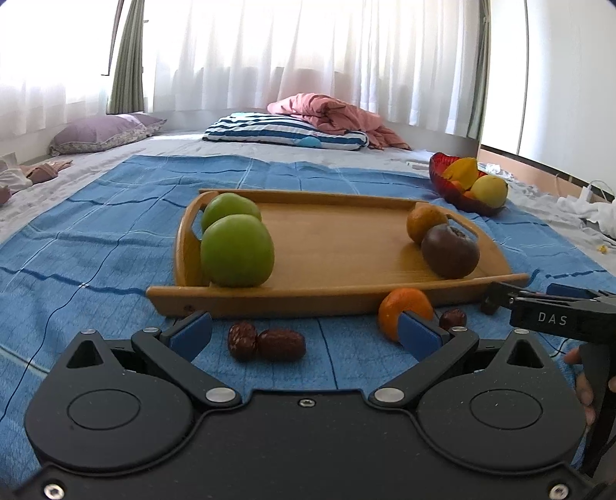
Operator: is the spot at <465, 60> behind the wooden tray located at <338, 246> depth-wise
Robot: Yes.
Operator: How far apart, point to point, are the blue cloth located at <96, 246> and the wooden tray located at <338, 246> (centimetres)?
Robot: 28.2 centimetres.
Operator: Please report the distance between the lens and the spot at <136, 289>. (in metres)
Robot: 0.212 metres.
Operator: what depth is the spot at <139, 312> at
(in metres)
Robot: 0.188 metres.
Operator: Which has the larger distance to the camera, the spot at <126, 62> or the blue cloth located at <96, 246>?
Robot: The spot at <126, 62>.
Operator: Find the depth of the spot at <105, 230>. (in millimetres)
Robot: 297 millimetres.
